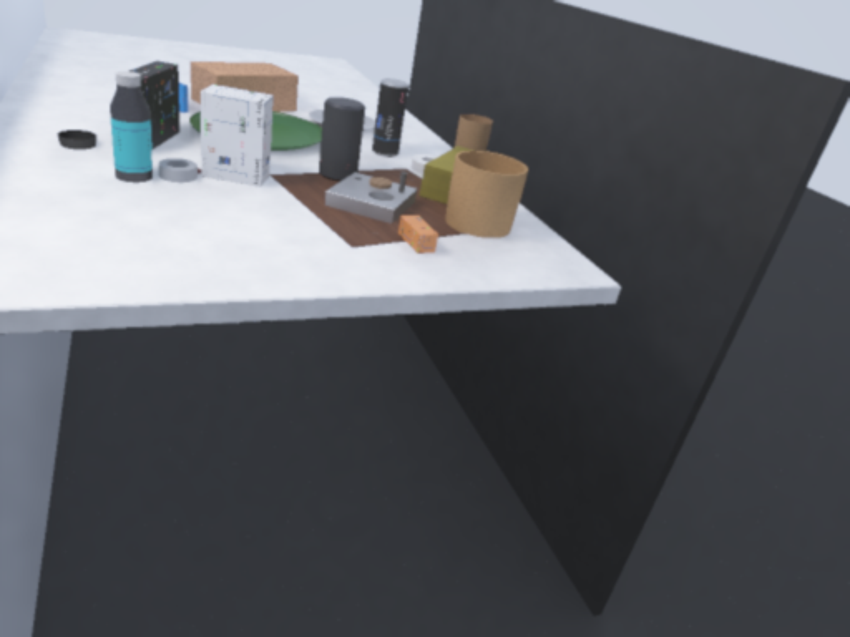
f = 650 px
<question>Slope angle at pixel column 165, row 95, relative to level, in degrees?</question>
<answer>90 degrees</answer>
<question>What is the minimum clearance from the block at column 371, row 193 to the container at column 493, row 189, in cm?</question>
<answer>5.9cm</answer>
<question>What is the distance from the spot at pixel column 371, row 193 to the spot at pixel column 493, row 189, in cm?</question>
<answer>19.1cm</answer>
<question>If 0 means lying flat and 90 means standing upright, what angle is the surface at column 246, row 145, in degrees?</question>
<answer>90 degrees</answer>
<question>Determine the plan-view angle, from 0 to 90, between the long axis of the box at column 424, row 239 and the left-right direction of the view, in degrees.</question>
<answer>65 degrees</answer>
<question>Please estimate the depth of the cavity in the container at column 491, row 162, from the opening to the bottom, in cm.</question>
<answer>9.5cm</answer>
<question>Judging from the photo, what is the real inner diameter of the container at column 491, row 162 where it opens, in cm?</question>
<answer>10.0cm</answer>
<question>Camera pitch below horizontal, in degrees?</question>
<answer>30 degrees</answer>
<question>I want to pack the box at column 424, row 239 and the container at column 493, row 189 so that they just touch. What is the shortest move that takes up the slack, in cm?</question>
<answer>6.9cm</answer>
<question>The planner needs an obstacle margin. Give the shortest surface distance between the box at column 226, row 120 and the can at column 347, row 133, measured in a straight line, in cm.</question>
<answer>8.4cm</answer>
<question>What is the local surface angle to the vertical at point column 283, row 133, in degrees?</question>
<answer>89 degrees</answer>
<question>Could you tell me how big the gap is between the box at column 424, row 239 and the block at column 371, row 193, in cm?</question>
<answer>3.5cm</answer>
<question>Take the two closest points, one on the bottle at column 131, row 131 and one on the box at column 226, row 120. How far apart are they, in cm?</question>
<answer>6.8cm</answer>
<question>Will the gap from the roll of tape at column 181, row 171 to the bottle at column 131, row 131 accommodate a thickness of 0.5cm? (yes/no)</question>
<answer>yes</answer>
